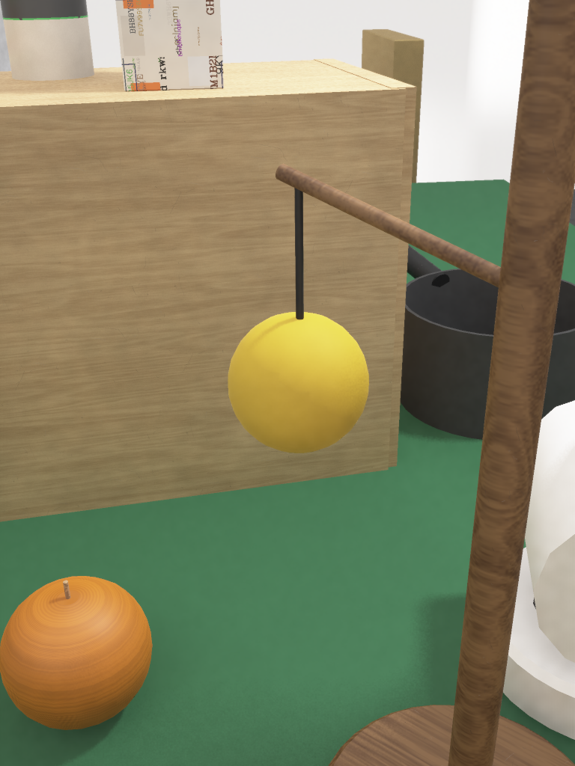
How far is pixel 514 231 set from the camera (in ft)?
0.791

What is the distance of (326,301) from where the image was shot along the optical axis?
0.572 metres

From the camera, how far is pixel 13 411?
55.9 centimetres

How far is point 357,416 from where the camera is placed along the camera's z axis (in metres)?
0.321

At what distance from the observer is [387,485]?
0.627m

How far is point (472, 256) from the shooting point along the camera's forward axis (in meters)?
0.261

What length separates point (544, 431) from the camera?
1.497 ft

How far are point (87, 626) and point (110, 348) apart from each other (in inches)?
8.23

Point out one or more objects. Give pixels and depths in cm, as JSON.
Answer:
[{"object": "ball", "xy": [298, 382], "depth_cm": 30.2}]

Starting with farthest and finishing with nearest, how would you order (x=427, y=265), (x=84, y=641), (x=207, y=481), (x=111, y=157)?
1. (x=427, y=265)
2. (x=207, y=481)
3. (x=111, y=157)
4. (x=84, y=641)

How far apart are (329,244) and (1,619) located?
31.8cm

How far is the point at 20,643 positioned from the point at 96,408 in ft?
0.663

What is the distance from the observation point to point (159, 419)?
23.03 inches

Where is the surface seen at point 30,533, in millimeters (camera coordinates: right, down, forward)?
(-182, 107, 580)

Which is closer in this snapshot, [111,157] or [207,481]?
[111,157]

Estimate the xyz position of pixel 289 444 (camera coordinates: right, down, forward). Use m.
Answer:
(0.001, 0.024, 0.316)

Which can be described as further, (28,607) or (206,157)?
(206,157)

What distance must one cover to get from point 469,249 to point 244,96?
0.711 metres
